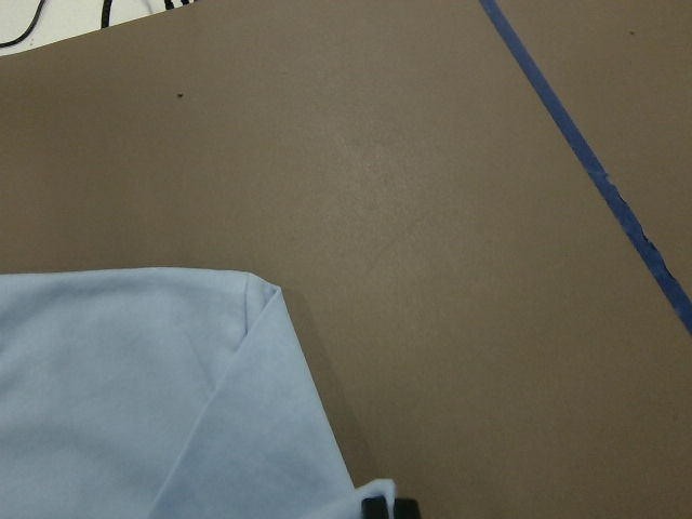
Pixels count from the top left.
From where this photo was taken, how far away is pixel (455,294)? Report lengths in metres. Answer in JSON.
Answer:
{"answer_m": 0.26}
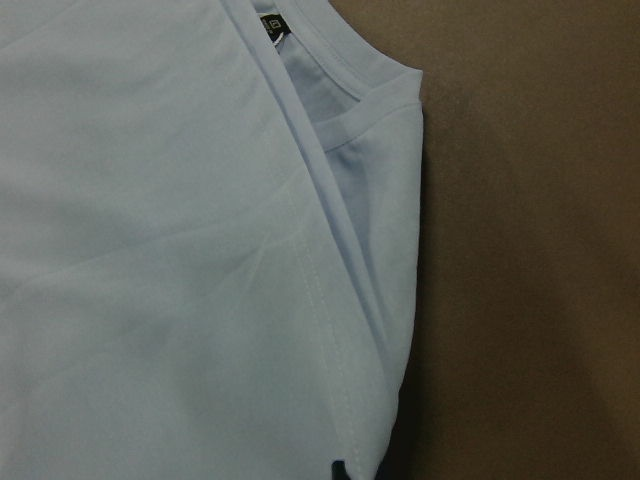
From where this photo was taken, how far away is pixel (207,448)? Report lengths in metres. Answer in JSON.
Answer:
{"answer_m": 0.21}
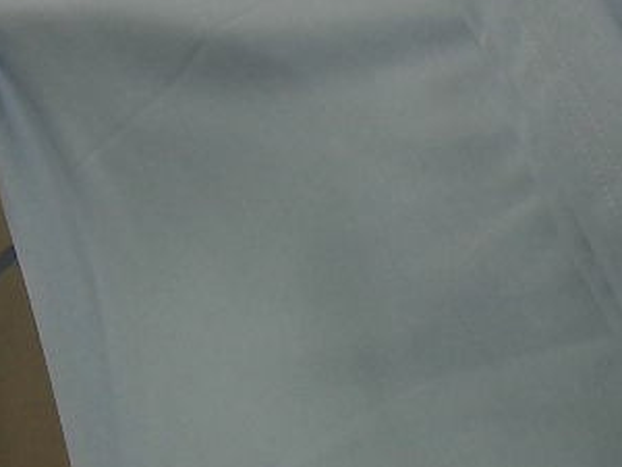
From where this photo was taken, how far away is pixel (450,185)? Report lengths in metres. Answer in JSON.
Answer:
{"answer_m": 0.31}
